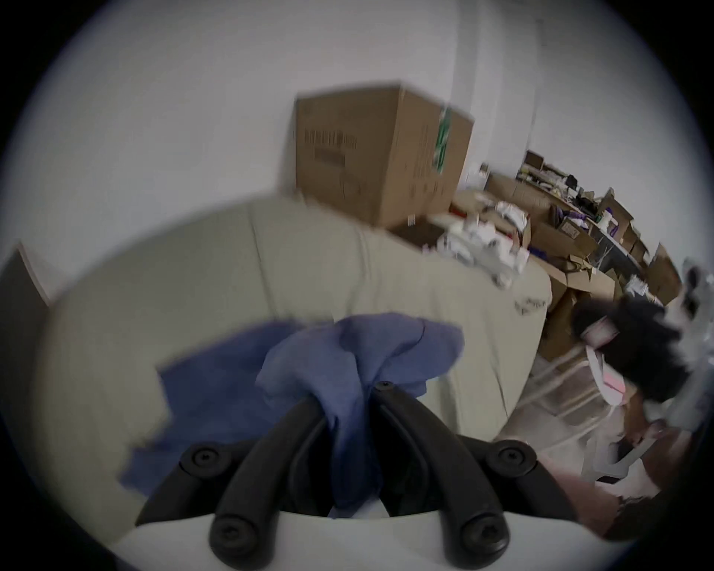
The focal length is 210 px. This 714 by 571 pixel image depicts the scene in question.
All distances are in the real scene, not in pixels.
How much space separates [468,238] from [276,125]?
94.6 centimetres

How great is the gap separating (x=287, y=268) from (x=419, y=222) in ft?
1.843

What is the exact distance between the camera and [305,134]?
2.509 feet

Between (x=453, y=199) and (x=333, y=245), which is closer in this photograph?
(x=333, y=245)

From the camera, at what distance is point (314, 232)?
648mm

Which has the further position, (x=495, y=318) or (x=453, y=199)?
(x=453, y=199)

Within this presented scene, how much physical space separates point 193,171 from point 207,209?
192 millimetres

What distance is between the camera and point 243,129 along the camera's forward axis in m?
0.653

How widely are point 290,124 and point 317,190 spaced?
1.253 feet

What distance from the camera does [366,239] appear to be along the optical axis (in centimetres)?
64.8

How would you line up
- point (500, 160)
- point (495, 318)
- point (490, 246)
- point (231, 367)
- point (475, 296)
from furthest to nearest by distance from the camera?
point (500, 160)
point (490, 246)
point (475, 296)
point (495, 318)
point (231, 367)

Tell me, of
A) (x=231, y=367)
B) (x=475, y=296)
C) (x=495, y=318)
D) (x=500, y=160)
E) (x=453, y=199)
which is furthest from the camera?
(x=500, y=160)

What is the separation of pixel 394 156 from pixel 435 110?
252 millimetres

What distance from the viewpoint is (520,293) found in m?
0.534

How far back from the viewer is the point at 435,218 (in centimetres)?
86.2

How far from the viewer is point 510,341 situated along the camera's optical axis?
1.287 feet

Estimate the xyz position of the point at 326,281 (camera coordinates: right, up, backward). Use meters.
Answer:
(-0.069, 0.012, -0.477)

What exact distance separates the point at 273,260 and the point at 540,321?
0.763 m

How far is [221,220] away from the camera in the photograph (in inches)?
27.43

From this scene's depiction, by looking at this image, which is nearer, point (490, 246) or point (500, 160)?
point (490, 246)

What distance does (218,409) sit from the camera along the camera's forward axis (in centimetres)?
22.2

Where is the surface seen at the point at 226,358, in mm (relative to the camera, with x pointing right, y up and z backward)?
(-210, -116, -287)

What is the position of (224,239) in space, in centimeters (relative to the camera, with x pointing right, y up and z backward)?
(-43.1, 15.3, -58.8)
